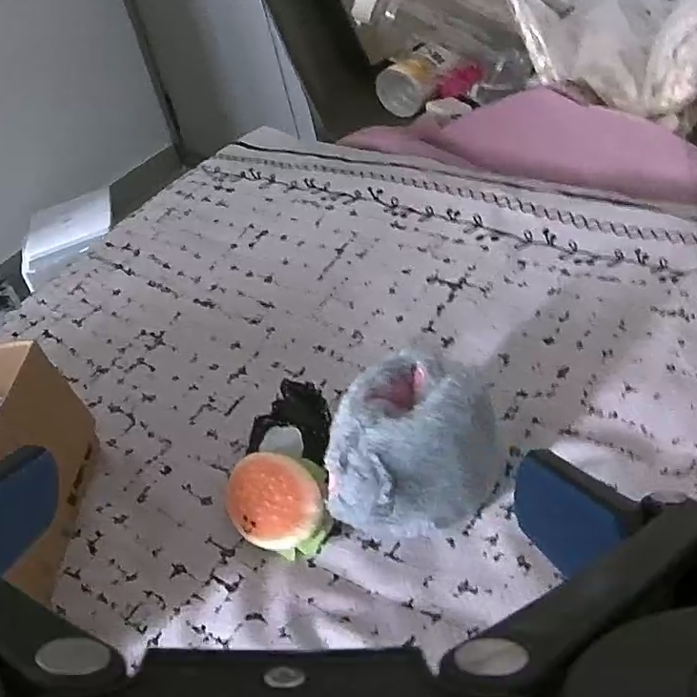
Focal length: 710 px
Q: How far does the grey plush toy lie from the point of view of this shot?
[1] 31.7cm
[2] 16.6cm
A: 1
Q: Set the gripper width for the grey plush toy: how wide is it?
[1] 3.5cm
[2] 12.5cm
[3] 8.2cm
[4] 5.4cm
A: 3
